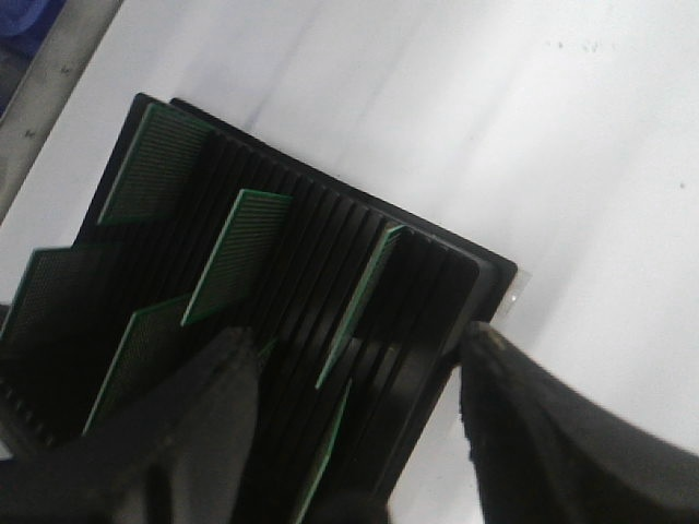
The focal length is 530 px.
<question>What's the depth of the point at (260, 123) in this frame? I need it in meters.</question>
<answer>Roughly 0.355 meters</answer>
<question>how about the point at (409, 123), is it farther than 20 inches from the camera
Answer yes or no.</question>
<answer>No</answer>
